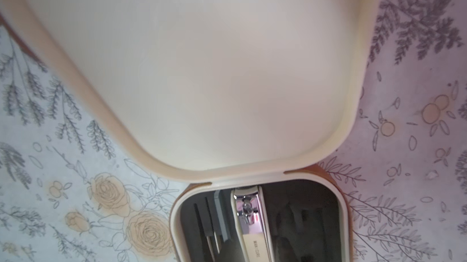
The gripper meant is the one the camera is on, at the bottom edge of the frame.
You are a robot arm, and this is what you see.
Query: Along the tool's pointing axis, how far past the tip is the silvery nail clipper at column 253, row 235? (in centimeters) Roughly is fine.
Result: 2 centimeters.
